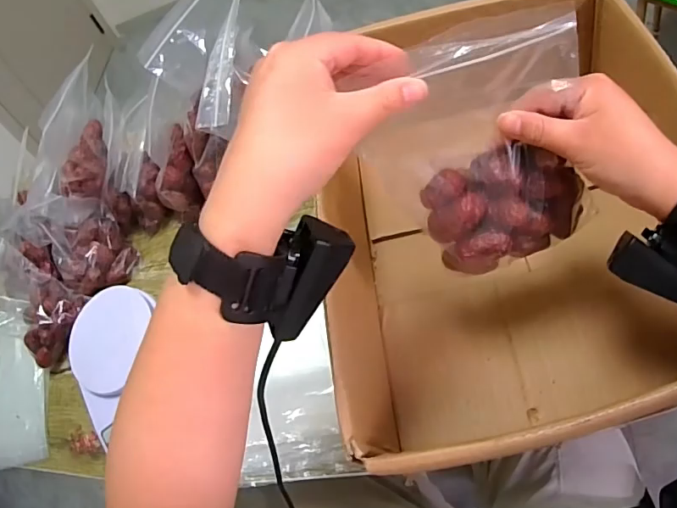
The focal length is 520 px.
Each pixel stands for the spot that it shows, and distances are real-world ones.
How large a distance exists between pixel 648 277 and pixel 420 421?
0.25m

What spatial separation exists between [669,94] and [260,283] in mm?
387

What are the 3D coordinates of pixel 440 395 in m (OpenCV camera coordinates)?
(0.092, 0.133, 0.468)

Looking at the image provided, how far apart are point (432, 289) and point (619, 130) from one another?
0.27m

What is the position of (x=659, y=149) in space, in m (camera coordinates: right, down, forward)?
(0.184, -0.059, 0.255)

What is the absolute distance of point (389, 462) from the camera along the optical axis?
313mm

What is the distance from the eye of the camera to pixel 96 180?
62.0 centimetres

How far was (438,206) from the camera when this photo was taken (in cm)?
34.6

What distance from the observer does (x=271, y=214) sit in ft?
0.78

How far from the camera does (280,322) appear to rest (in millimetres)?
302

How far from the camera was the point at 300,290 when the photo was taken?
29.3cm

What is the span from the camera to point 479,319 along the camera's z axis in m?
0.48

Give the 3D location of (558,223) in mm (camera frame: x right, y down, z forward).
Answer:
(153, -20, 343)

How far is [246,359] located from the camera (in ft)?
0.93

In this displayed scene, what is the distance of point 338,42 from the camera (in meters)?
0.25
